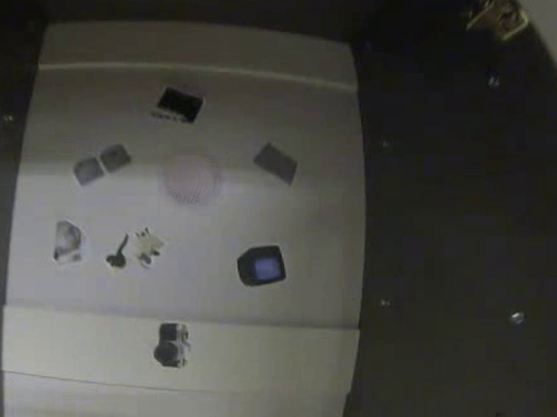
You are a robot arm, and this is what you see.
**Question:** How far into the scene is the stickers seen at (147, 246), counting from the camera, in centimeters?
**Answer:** 37

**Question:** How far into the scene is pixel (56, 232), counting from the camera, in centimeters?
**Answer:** 35

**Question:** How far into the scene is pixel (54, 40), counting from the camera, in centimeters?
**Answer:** 40

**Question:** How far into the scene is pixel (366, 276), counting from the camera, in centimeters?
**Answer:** 41

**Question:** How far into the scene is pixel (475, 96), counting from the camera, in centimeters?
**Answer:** 27

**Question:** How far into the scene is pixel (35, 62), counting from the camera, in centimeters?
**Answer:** 38

